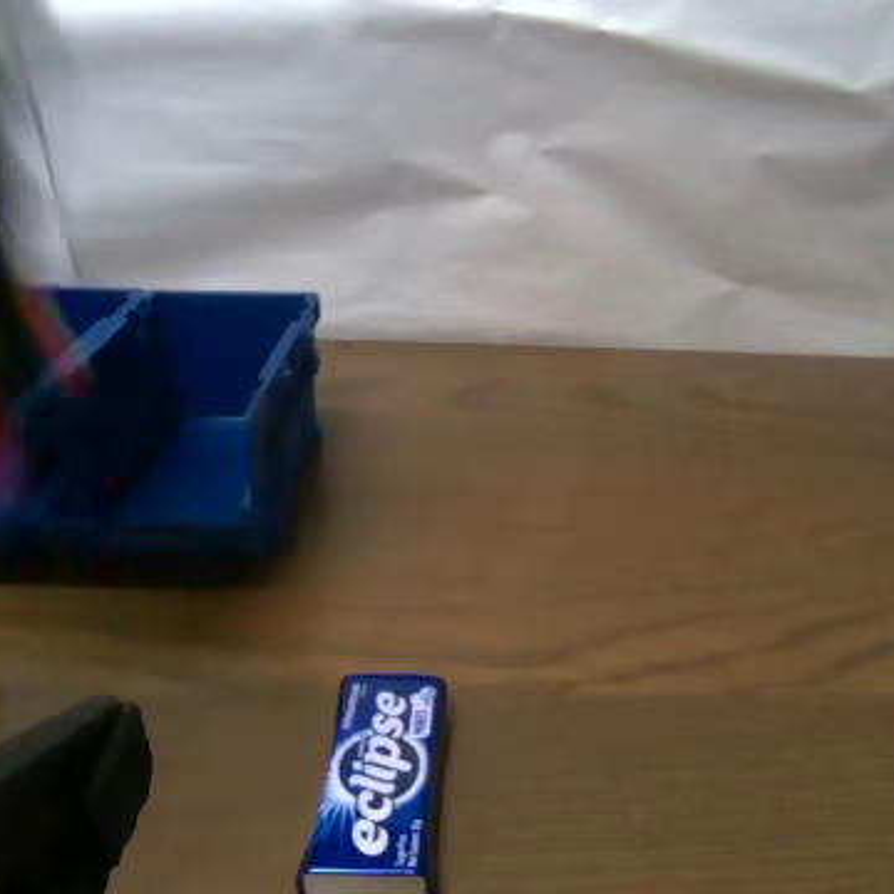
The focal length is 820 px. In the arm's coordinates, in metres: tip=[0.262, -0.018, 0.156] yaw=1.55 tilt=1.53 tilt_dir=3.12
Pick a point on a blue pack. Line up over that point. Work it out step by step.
Blue pack: at (373, 776)
Spot straight below the gripper: below the picture
Error right in the picture ≈ -0.046 m
Error up in the picture ≈ 0.097 m
Picture right, in the arm's axes = (cos(yaw), sin(yaw)) = (cos(1.55), sin(1.55)) = (0.021, 1.000)
Picture up, in the arm's axes = (-sin(yaw), cos(yaw)) = (-1.000, 0.021)
Move = error right × picture right + error up × picture up = -0.046 × (0.021, 1.000) + 0.097 × (-1.000, 0.021) = (-0.098, -0.044) m
Target = tip + move = (0.262, -0.018) + (-0.098, -0.044) = (0.164, -0.062) m
Distance to move = √((-0.098)² + (-0.044)²) = 0.107 m
Lined up already (within 0.02 m)? 0.107 ≥ 0.02, so no
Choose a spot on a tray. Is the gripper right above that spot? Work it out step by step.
Tray: at (214, 473)
Spot straight below the gripper: below the picture
Error right in the picture ≈ -0.171 m
Error up in the picture ≈ 0.298 m
Picture right, in the arm's axes = (cos(yaw), sin(yaw)) = (cos(1.55), sin(1.55)) = (0.021, 1.000)
Picture up, in the arm's axes = (-sin(yaw), cos(yaw)) = (-1.000, 0.021)
Move = error right × picture right + error up × picture up = -0.171 × (0.021, 1.000) + 0.298 × (-1.000, 0.021) = (-0.302, -0.165) m
Target = tip + move = (0.262, -0.018) + (-0.302, -0.165) = (-0.040, -0.183) m
Distance to move = √((-0.302)² + (-0.165)²) = 0.344 m
Lined up (within 0.02 m)? 0.344 ≥ 0.02, so no
